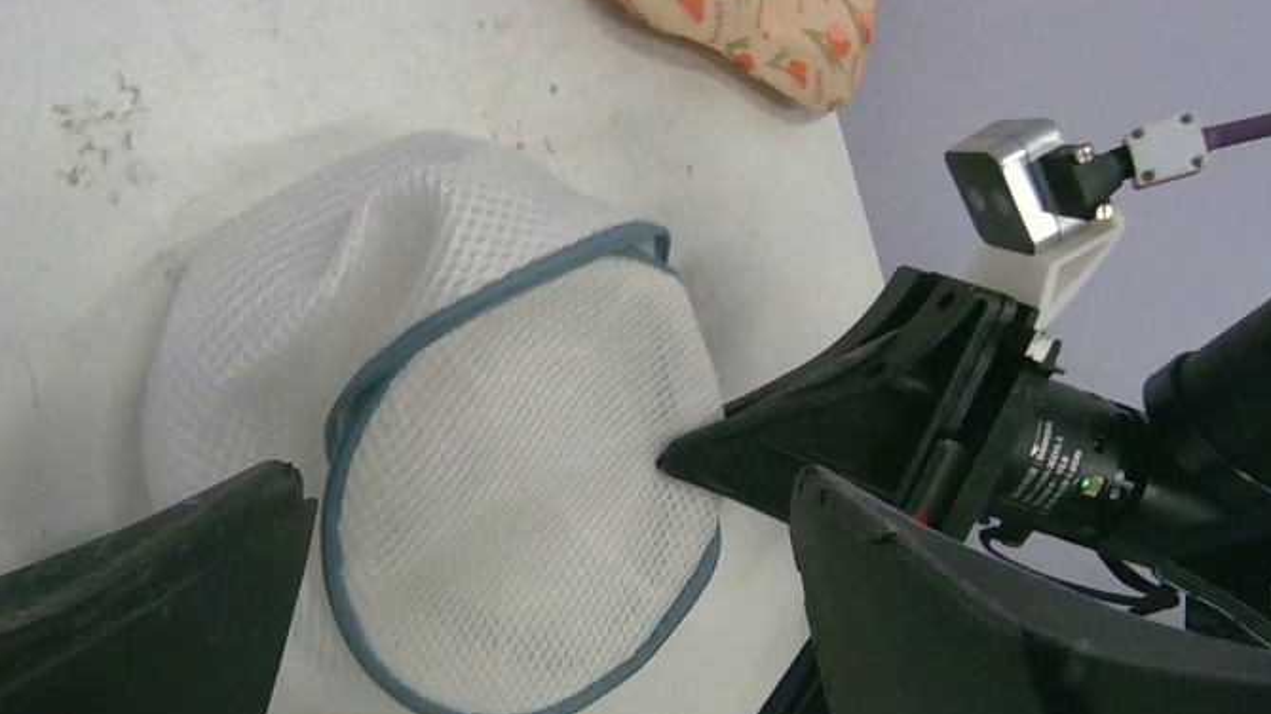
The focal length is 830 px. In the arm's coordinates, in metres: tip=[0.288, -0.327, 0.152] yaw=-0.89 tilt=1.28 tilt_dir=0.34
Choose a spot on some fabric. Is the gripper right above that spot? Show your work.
Fabric: pixel (434, 344)
Spot straight below the gripper: (206, 517)
Error right in the image: about 0.021 m
Error up in the image: about 0.043 m
Image right, in the arm's axes = (cos(yaw), sin(yaw)) = (cos(-0.89), sin(-0.89)) = (0.629, -0.777)
Image up, in the arm's axes = (-sin(yaw), cos(yaw)) = (0.777, 0.629)
Move = error right * image right + error up * image up = 0.021 * (0.629, -0.777) + 0.043 * (0.777, 0.629) = (0.047, 0.011) m
New position = tip + move = (0.288, -0.327) + (0.047, 0.011) = (0.335, -0.316) m
Distance to move = sqrt(0.047^2 + 0.011^2) = 0.048 m
Lined up (within 0.02 m)? 0.048 >= 0.02, so no
